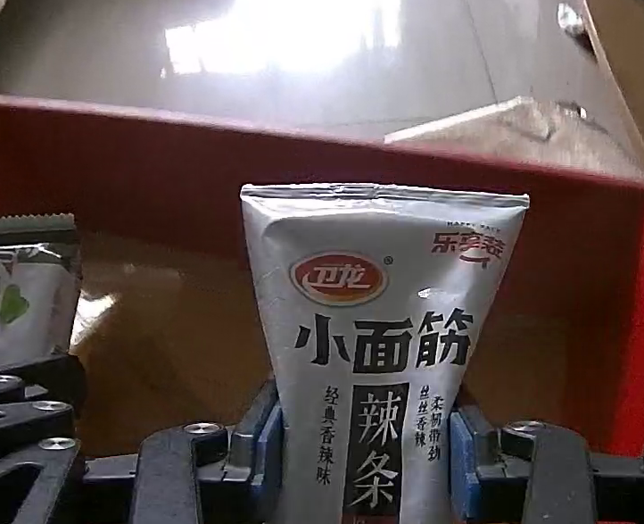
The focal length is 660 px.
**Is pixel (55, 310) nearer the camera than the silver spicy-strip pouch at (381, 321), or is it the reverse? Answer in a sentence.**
Between pixel (55, 310) and the silver spicy-strip pouch at (381, 321), the lens is nearest to the silver spicy-strip pouch at (381, 321).

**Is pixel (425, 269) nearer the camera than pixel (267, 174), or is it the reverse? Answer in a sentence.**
Between pixel (425, 269) and pixel (267, 174), the lens is nearest to pixel (425, 269).

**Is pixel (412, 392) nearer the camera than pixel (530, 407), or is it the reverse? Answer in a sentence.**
Between pixel (412, 392) and pixel (530, 407), the lens is nearest to pixel (412, 392).

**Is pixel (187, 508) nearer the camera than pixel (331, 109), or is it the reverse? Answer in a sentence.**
Between pixel (187, 508) and pixel (331, 109), the lens is nearest to pixel (187, 508).

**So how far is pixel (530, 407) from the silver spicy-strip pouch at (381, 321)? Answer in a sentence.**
A string stretched from pixel (530, 407) to the silver spicy-strip pouch at (381, 321) would measure 4.5 in.

